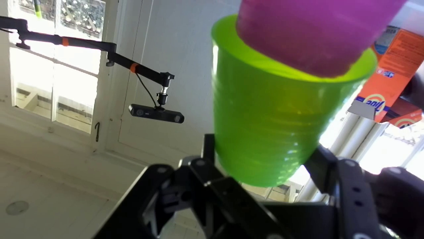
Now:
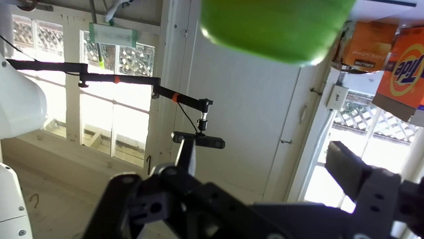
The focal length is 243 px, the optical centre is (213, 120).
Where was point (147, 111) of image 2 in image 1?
[96, 74]
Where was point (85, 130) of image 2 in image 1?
[18, 89]
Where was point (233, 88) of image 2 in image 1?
[191, 58]
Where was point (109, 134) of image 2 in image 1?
[48, 95]
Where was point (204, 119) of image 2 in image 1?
[164, 93]
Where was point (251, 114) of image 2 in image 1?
[208, 85]
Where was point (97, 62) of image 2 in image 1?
[31, 9]
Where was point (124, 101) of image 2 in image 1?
[67, 61]
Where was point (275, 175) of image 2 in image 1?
hidden
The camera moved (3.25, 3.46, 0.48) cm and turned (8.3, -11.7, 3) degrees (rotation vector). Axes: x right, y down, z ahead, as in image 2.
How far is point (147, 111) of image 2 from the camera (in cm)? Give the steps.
In image 1: (96, 74)
Lens distortion: small
Corrected for the turn = (96, 74) rotated by (-8.3, 11.7, -3) degrees = (152, 116)
Shift in x = 152 - 147 = 5 px, too small to triangulate
Estimated depth: about 165.3 cm
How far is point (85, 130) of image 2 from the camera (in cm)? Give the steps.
In image 1: (18, 89)
Lens distortion: small
Corrected for the turn = (18, 89) rotated by (-8.3, 11.7, -3) degrees = (89, 134)
Shift in x = 89 - 85 = 4 px, too small to triangulate
Estimated depth: about 192.5 cm
